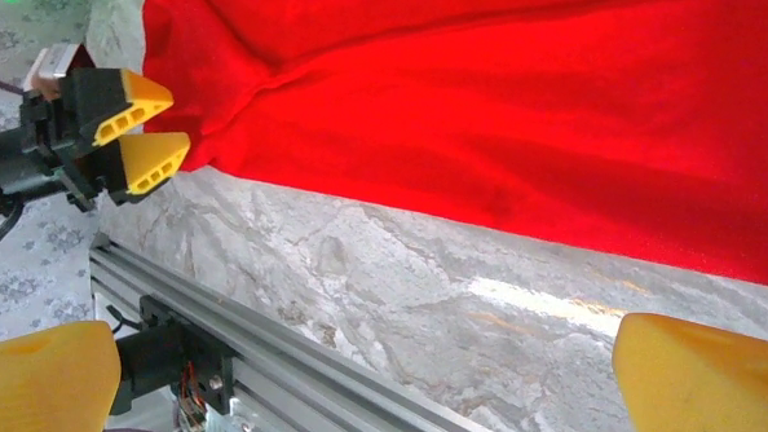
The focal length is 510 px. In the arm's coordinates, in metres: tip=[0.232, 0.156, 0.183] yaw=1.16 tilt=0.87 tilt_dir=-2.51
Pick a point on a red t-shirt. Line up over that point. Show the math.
Red t-shirt: at (489, 8)
Where the gripper would land: (649, 215)
Offset right in the picture ≈ -0.073 m
Offset up in the picture ≈ 0.097 m
Picture right, in the arm's axes = (cos(yaw), sin(yaw)) = (cos(1.16), sin(1.16)) = (0.399, 0.917)
Picture up, in the arm's axes = (-sin(yaw), cos(yaw)) = (-0.917, 0.399)
Move = offset right × picture right + offset up × picture up = -0.073 × (0.399, 0.917) + 0.097 × (-0.917, 0.399) = (-0.118, -0.028) m
Goal = tip + move = (0.232, 0.156) + (-0.118, -0.028) = (0.114, 0.128) m
Length of the move = √((-0.118)² + (-0.028)²) = 0.121 m
Lined up before the move (within 0.02 m)? 0.121 ≥ 0.02, so no
